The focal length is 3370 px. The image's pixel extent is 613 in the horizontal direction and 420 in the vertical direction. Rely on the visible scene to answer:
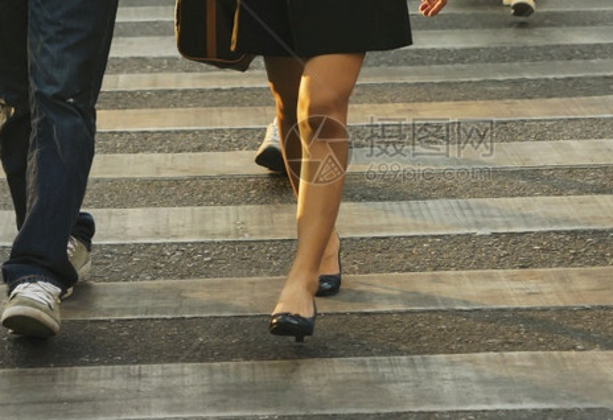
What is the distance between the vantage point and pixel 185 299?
9666 millimetres

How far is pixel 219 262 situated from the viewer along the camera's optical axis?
34.0 ft

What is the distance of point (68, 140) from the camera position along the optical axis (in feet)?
29.5

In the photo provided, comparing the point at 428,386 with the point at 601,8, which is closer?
the point at 428,386

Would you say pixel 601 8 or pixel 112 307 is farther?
pixel 601 8

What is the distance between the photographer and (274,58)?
9437 mm

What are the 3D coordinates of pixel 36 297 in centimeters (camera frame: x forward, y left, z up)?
(877, 70, -23)

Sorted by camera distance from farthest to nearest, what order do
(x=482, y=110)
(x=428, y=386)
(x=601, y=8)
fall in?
(x=601, y=8) > (x=482, y=110) > (x=428, y=386)

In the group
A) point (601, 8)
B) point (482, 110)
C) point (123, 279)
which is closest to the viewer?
point (123, 279)

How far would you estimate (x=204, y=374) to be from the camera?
8.51m

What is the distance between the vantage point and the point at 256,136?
13.3m

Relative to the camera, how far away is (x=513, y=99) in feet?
47.0

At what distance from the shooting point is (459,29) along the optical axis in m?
17.4

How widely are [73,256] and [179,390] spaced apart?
1.57 m

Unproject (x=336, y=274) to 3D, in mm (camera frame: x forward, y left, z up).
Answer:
(9685, -85, -184)

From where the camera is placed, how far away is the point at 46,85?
8968 millimetres

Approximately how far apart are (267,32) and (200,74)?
642cm

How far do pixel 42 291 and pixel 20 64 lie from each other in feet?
2.49

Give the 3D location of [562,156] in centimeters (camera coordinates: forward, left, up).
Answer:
(1251, -95, 20)

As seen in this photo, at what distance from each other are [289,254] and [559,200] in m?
1.37

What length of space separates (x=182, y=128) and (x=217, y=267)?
340 centimetres

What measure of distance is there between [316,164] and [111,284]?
134 centimetres
